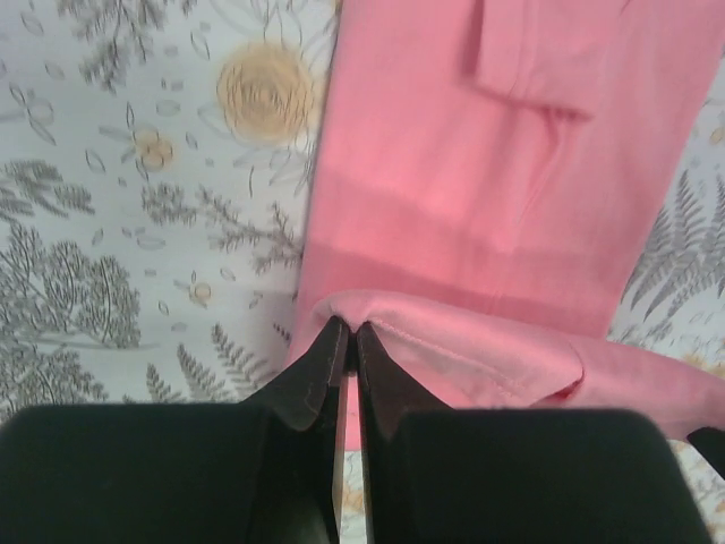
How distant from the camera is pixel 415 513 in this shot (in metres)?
0.029

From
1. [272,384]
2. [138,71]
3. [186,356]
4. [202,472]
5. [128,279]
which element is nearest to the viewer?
[202,472]

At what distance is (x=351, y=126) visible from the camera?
197 mm

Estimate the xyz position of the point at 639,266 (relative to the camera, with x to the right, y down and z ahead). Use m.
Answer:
(0.185, -0.006, 0.285)

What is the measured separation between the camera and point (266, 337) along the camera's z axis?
22.7 cm

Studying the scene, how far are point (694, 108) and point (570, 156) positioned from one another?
0.090 meters

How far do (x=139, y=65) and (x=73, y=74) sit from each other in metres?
0.024

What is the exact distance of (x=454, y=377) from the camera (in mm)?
179

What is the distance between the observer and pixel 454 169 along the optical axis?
0.216m

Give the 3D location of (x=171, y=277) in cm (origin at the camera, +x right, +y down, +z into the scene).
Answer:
(-8.3, 0.0, 20.2)

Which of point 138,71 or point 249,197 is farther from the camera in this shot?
point 249,197

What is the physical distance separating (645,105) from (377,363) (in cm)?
23.4

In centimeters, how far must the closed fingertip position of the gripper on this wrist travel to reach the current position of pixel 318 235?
7.4

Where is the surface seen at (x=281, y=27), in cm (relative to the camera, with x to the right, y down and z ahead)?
(-2.9, -10.0, 17.8)

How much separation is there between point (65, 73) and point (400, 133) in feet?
0.444

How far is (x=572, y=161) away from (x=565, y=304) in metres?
0.088

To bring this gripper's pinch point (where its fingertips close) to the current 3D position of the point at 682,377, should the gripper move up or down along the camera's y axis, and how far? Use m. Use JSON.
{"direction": "down", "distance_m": 0.030}

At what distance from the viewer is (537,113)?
0.693 feet

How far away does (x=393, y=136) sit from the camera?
20.3 centimetres

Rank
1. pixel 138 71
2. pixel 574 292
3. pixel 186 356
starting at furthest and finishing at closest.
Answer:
pixel 574 292
pixel 186 356
pixel 138 71

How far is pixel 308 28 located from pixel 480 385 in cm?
16.2

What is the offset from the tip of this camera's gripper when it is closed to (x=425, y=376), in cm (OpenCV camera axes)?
(3.0, 2.2, 2.8)

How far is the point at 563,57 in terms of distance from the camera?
0.188m

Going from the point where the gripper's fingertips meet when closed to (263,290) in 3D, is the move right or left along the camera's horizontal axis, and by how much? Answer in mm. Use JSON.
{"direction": "left", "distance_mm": 43}

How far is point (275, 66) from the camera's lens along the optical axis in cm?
18.2

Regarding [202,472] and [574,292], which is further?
[574,292]

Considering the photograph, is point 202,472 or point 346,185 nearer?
point 202,472
